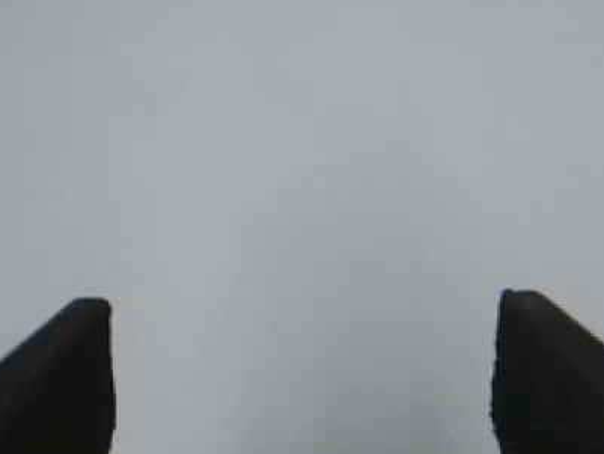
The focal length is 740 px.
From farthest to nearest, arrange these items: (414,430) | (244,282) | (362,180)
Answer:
(362,180) → (244,282) → (414,430)

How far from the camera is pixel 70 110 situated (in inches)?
18.39

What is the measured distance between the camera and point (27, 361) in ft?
0.316

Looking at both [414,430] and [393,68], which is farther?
[393,68]

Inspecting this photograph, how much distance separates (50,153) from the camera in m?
0.447

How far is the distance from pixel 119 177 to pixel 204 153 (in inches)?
2.04

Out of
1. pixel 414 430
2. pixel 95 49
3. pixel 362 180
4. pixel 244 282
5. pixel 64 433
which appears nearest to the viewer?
pixel 64 433

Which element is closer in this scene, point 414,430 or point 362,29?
point 414,430

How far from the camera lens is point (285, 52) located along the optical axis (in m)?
0.505

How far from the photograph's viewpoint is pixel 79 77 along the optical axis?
48.3 centimetres

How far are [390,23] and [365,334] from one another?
9.72 inches

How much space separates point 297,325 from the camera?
0.390 m

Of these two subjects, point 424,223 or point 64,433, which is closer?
point 64,433

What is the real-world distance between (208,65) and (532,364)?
42.2 centimetres

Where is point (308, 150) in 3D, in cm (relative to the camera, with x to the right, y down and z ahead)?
(0.4, -4.8, 45.7)

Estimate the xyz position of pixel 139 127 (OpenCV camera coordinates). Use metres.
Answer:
(-0.101, -0.062, 0.461)

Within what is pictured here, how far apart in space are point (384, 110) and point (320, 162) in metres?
0.062

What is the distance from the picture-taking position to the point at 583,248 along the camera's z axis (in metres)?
0.424

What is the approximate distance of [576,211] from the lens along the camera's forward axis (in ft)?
1.439

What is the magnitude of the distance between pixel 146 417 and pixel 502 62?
1.085 feet

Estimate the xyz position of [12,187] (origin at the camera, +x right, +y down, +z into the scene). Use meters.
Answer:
(-0.167, -0.023, 0.432)

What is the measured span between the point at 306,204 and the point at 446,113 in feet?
0.391

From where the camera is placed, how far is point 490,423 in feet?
1.199
